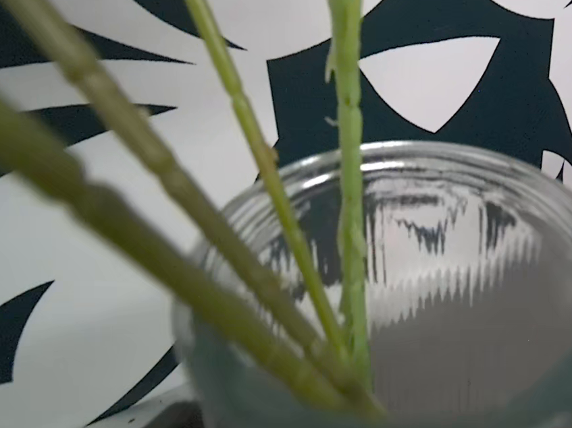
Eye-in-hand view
Depth check: which is nearer the camera, the surface at (x=570, y=73) or the surface at (x=1, y=269)?
=> surface at (x=1, y=269)
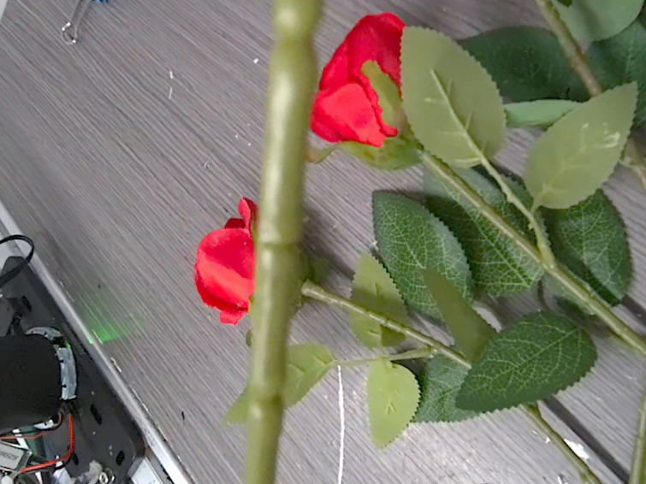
Depth check: which is nearer the camera, the surface at (x=236, y=424) or the surface at (x=585, y=462)?
=> surface at (x=585, y=462)
